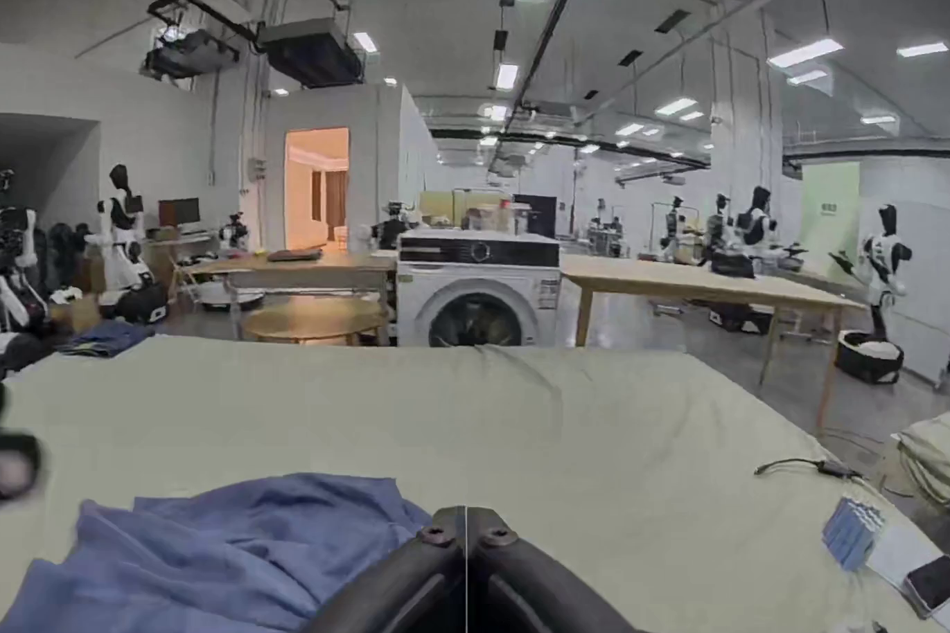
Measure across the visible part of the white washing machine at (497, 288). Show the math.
Actual size ≈ 57.4 cm
Edges: (397, 286), (558, 290)
Size in the image = √((558 − 397)² + (290 − 286)²) = 161 px
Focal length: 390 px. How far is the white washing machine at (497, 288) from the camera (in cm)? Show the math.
Distance = focal length × actual size ÷ size in the image = 390 × 57.4 ÷ 161 = 139.0 cm
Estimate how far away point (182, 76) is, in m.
4.07
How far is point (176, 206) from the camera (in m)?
4.15
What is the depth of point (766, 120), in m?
4.44
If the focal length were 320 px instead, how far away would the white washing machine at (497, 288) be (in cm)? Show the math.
Distance = focal length × actual size ÷ size in the image = 320 × 57.4 ÷ 161 = 114.1 cm
